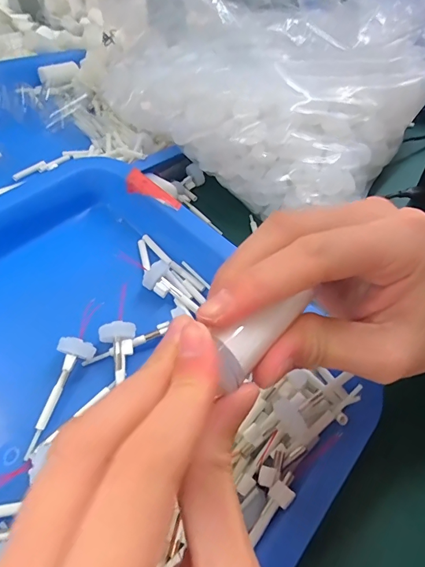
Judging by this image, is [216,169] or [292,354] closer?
[292,354]

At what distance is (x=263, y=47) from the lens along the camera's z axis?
323 millimetres

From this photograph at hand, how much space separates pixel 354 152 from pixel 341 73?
70 millimetres

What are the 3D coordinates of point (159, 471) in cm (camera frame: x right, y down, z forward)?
(-1.2, 4.2, 9.4)

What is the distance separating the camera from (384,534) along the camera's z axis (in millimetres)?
204

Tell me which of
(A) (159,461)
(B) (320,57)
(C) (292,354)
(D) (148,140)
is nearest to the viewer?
(A) (159,461)

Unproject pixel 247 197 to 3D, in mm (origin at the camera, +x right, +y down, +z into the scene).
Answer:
(29, -71, 321)

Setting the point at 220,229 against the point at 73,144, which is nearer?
the point at 220,229

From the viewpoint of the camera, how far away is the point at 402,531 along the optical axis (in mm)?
204

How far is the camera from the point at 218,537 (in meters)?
0.108

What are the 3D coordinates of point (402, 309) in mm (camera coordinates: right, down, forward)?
(70, 9, 145)

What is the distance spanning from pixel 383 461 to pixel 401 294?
118 millimetres

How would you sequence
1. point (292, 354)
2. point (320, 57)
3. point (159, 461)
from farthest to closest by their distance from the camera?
point (320, 57) > point (292, 354) > point (159, 461)

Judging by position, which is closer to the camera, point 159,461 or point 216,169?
point 159,461

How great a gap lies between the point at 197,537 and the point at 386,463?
0.490ft

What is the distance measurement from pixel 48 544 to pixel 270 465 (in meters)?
0.140

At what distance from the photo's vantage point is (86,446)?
10.2 cm

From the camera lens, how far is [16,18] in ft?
1.881

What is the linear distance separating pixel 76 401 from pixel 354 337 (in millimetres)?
161

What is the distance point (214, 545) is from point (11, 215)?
242mm

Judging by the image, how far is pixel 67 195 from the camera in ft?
0.934

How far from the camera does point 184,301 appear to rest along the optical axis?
267mm

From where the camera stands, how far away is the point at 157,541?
0.088 m
